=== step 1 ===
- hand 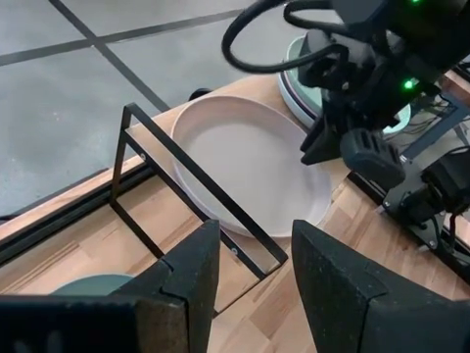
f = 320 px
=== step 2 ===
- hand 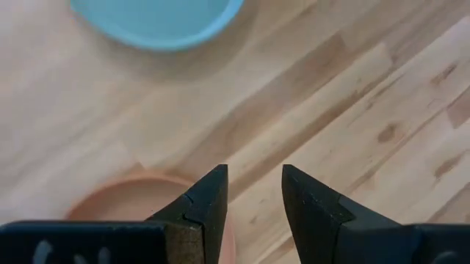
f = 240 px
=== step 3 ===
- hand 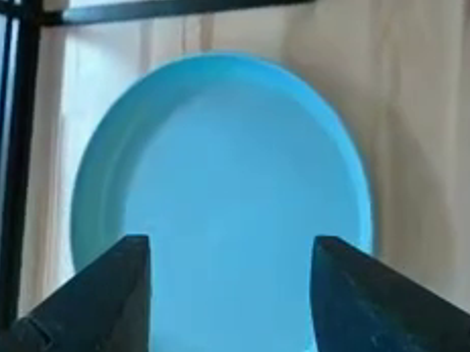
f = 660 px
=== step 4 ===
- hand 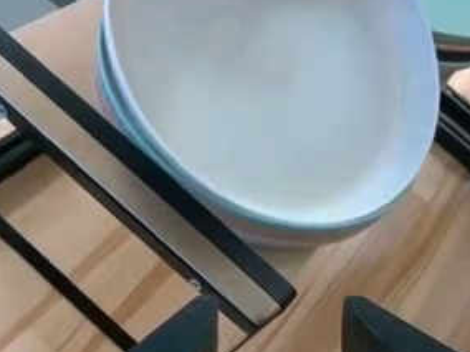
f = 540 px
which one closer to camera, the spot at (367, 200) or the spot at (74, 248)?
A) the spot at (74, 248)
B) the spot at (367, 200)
B
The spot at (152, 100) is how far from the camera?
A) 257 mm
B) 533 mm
A
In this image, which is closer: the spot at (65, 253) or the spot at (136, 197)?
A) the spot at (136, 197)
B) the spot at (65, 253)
A
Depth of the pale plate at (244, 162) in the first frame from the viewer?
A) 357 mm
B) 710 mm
A
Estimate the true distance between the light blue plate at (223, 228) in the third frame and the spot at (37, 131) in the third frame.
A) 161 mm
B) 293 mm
A
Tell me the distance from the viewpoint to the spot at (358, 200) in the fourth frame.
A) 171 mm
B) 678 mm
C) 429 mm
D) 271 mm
D
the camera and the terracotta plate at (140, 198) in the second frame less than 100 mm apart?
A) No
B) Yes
A
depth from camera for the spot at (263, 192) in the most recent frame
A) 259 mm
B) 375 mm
A
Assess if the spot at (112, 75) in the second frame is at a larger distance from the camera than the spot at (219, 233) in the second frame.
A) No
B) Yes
B
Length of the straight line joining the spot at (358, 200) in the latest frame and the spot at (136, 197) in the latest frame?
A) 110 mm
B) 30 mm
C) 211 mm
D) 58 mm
A
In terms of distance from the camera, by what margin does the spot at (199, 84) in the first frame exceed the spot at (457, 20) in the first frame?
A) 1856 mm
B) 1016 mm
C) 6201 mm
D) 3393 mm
A
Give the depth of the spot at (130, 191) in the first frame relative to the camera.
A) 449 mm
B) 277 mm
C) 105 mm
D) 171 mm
A
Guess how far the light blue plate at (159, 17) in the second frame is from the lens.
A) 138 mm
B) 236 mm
B
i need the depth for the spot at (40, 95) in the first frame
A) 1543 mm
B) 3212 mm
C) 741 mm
A
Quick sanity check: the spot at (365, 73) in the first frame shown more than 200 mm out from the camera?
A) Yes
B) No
A
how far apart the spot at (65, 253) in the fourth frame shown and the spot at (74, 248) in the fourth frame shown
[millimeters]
8 mm
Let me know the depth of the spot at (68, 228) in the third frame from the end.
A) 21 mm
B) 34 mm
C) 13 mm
B
